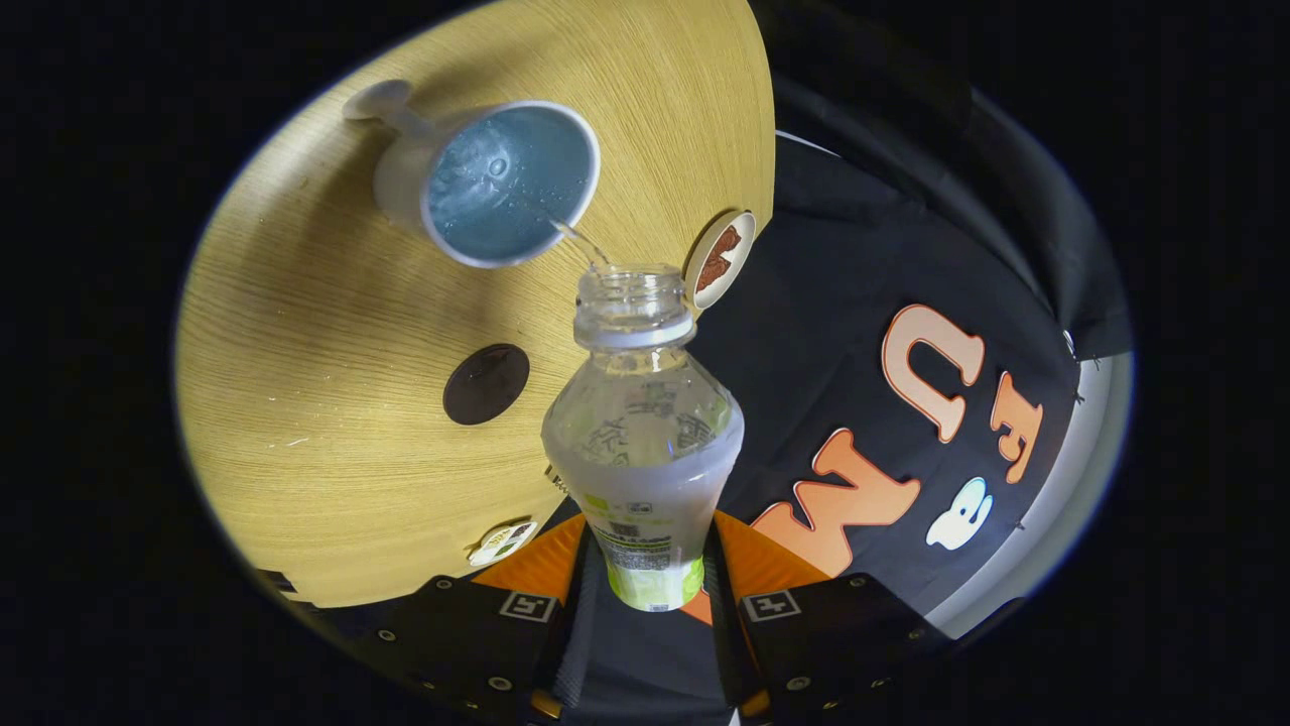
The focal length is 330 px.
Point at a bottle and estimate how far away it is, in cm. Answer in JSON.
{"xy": [645, 444], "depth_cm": 8.1}
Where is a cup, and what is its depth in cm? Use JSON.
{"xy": [494, 182], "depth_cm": 14.4}
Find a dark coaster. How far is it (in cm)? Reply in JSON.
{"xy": [487, 383], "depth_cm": 31.9}
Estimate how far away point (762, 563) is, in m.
0.092
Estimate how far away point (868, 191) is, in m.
0.676
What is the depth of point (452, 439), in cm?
32.1
